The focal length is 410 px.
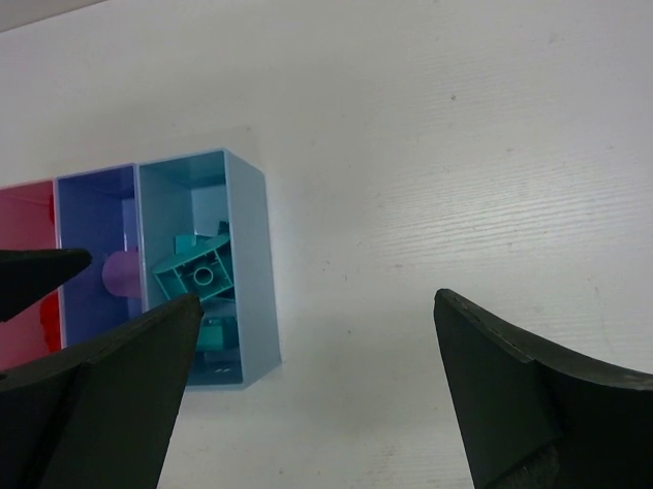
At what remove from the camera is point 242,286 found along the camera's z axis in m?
0.285

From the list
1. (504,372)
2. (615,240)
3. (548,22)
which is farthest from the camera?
(548,22)

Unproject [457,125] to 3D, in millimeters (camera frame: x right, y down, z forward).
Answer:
(103, -94, 320)

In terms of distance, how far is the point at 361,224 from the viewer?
1.093 ft

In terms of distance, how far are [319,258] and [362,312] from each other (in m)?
0.056

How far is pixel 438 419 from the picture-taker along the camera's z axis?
30.8cm

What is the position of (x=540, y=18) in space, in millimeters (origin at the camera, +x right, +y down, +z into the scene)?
(165, -175, 310)

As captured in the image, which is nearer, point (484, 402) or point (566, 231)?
point (484, 402)

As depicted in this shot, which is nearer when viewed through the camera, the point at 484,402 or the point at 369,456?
the point at 484,402

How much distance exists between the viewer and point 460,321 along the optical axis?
0.388ft

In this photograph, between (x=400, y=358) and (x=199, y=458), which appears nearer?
(x=400, y=358)

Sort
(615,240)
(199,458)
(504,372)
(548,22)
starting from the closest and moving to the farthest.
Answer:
1. (504,372)
2. (615,240)
3. (548,22)
4. (199,458)

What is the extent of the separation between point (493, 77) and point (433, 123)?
5.7cm

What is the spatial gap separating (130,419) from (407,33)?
34.0 centimetres

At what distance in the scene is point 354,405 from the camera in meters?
0.324

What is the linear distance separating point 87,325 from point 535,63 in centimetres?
41.1

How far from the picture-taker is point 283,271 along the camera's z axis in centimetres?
34.6

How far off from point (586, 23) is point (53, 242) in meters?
0.496

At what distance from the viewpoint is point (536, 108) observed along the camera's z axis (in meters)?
0.307

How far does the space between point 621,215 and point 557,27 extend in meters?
0.150

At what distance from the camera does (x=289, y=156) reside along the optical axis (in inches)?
13.85

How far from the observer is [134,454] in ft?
0.326

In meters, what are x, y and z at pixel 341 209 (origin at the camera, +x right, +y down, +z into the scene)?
(0.012, -0.029, 0.338)
